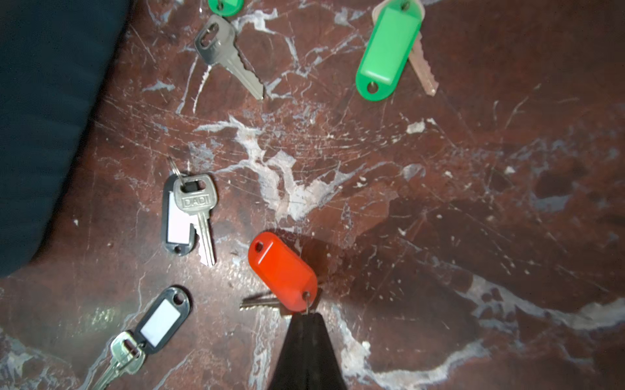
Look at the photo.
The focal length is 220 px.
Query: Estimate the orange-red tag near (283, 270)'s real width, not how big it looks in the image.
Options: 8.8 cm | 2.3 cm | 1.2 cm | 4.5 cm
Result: 2.3 cm
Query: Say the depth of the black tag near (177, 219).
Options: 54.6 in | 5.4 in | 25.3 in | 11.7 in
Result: 5.4 in
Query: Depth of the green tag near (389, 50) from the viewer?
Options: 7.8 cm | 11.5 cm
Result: 11.5 cm
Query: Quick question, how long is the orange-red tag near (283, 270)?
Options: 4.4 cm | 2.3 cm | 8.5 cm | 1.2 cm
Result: 4.4 cm
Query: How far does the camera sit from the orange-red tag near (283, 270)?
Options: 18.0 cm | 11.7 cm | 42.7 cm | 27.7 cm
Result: 11.7 cm
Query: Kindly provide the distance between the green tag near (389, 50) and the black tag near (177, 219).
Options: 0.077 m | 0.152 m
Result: 0.152 m
